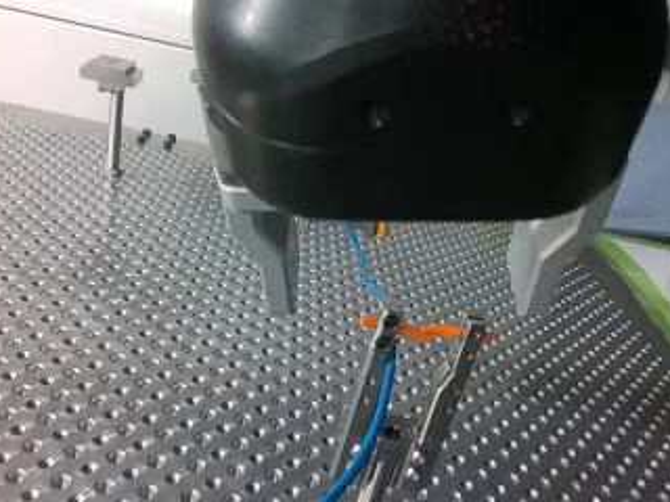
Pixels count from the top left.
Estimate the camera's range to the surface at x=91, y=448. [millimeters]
324 millimeters
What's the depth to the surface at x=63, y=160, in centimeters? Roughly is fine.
65 centimeters
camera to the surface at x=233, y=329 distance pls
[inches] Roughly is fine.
18 inches
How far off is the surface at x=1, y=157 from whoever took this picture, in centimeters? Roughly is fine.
63 centimeters
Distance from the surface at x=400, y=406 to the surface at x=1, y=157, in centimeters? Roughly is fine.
46 centimeters
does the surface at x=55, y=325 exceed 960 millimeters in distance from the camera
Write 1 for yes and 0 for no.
0
